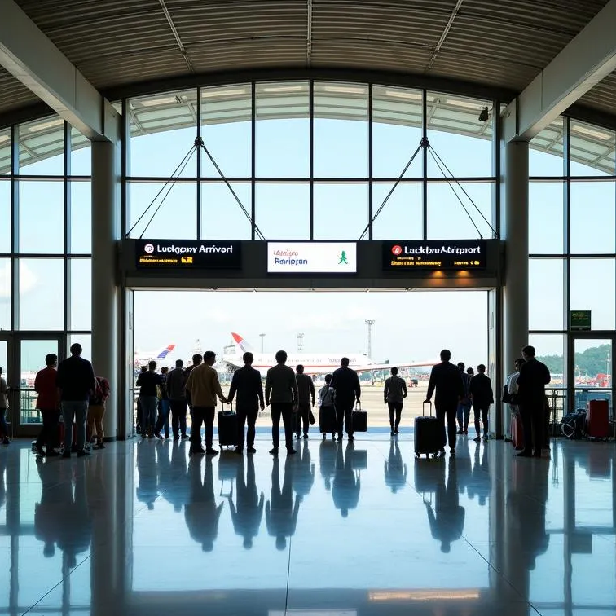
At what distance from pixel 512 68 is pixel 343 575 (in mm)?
14573

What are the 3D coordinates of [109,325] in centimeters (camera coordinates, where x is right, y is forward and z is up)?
(-420, 1811, -37)

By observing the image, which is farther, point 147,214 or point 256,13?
point 147,214

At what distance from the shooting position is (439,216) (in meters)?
19.1

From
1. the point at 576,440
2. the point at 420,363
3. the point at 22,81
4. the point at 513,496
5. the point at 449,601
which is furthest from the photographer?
the point at 420,363

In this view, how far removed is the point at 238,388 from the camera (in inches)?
540

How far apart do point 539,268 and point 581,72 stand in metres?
5.90

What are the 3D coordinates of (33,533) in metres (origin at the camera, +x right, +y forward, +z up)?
(-2.18, 6.72, -1.78)

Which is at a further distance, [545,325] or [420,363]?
[420,363]

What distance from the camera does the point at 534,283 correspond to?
19466 millimetres

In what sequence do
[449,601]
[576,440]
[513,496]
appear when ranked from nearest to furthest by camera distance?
1. [449,601]
2. [513,496]
3. [576,440]

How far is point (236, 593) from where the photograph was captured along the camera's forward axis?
4.80 meters

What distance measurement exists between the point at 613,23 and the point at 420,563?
34.1 feet

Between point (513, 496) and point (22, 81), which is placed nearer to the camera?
point (513, 496)

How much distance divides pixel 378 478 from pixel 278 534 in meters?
3.99

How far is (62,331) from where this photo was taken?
62.1ft

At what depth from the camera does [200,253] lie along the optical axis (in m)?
18.5

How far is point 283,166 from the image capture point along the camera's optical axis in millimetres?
19157

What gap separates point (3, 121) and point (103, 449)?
8.26 meters

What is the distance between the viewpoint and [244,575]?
524cm

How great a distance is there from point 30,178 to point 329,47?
7215 millimetres

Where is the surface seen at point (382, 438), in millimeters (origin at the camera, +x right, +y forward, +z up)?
(1561, 17799, -2739)

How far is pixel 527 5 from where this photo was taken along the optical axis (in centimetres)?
1425
